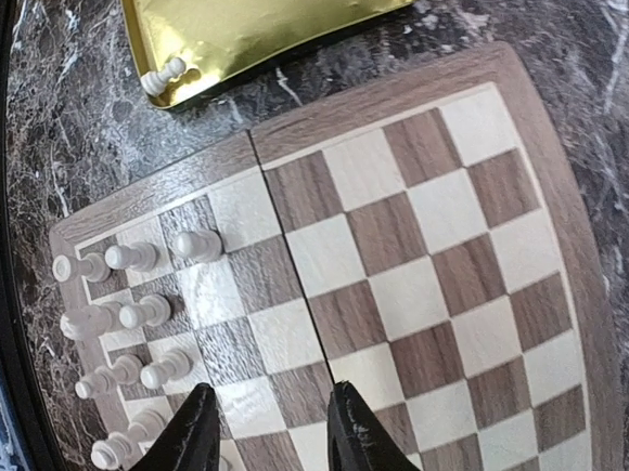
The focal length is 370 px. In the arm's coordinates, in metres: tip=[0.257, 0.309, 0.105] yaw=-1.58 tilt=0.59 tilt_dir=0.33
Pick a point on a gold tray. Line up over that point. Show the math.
Gold tray: at (222, 11)
Where the gripper would land: (307, 342)
Offset right in the picture ~ -0.053 m
Offset up in the picture ~ 0.193 m
Picture right, in the arm's axes = (cos(yaw), sin(yaw)) = (cos(-1.58), sin(-1.58)) = (-0.009, -1.000)
Picture up, in the arm's axes = (-sin(yaw), cos(yaw)) = (1.000, -0.009)
Move = offset right * picture right + offset up * picture up = -0.053 * (-0.009, -1.000) + 0.193 * (1.000, -0.009) = (0.193, 0.051) m
Goal = tip + move = (0.257, 0.309) + (0.193, 0.051) = (0.450, 0.360) m
Distance to move = sqrt(0.193**2 + 0.051**2) = 0.200 m
Lined up before the move (within 0.02 m)? 0.200 >= 0.02, so no
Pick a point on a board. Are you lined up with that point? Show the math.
Board: at (401, 221)
Where the gripper would land: (307, 342)
Offset right in the picture ~ 0.043 m
Offset up in the picture ~ 0.054 m
Picture right, in the arm's axes = (cos(yaw), sin(yaw)) = (cos(-1.58), sin(-1.58)) = (-0.009, -1.000)
Picture up, in the arm's axes = (-sin(yaw), cos(yaw)) = (1.000, -0.009)
Move = offset right * picture right + offset up * picture up = 0.043 * (-0.009, -1.000) + 0.054 * (1.000, -0.009) = (0.054, -0.043) m
Goal = tip + move = (0.257, 0.309) + (0.054, -0.043) = (0.311, 0.266) m
Distance to move = sqrt(0.054**2 + (-0.043)**2) = 0.069 m
Lined up (within 0.02 m)? 0.069 >= 0.02, so no
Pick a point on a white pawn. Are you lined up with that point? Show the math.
White pawn: at (104, 379)
Where the gripper would land: (307, 342)
Offset right in the picture ~ -0.093 m
Offset up in the picture ~ -0.021 m
Picture right, in the arm's axes = (cos(yaw), sin(yaw)) = (cos(-1.58), sin(-1.58)) = (-0.009, -1.000)
Picture up, in the arm's axes = (-sin(yaw), cos(yaw)) = (1.000, -0.009)
Move = offset right * picture right + offset up * picture up = -0.093 * (-0.009, -1.000) + (-0.021) * (1.000, -0.009) = (-0.020, 0.093) m
Goal = tip + move = (0.257, 0.309) + (-0.020, 0.093) = (0.237, 0.402) m
Distance to move = sqrt((-0.020)**2 + 0.093**2) = 0.095 m
Lined up (within 0.02 m)? 0.095 >= 0.02, so no
